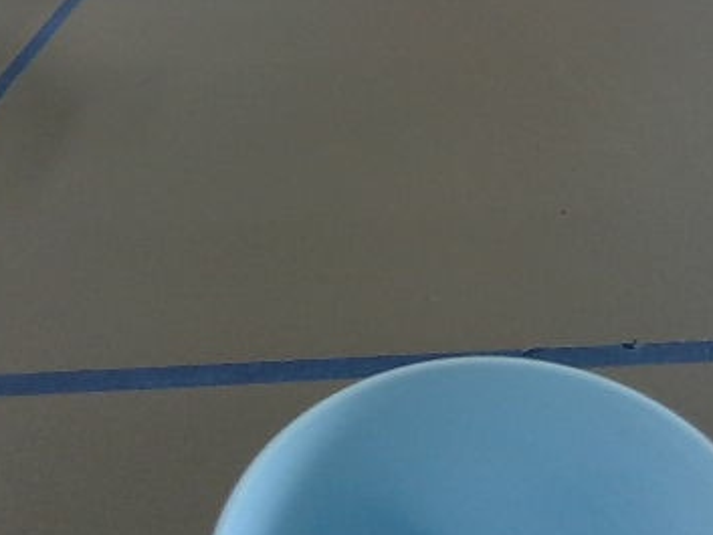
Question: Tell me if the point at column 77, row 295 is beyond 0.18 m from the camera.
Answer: Yes

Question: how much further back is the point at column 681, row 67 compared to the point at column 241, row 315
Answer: The point at column 681, row 67 sits 0.135 m further back.

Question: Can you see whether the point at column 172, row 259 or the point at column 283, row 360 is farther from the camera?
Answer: Probably the point at column 172, row 259.

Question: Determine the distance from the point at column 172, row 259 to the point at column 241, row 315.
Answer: Somewhere around 0.045 m.

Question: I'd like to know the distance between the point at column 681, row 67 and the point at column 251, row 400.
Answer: About 0.288 m apart.

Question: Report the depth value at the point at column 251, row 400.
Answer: About 0.281 m from the camera.

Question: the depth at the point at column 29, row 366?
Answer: About 0.302 m from the camera.

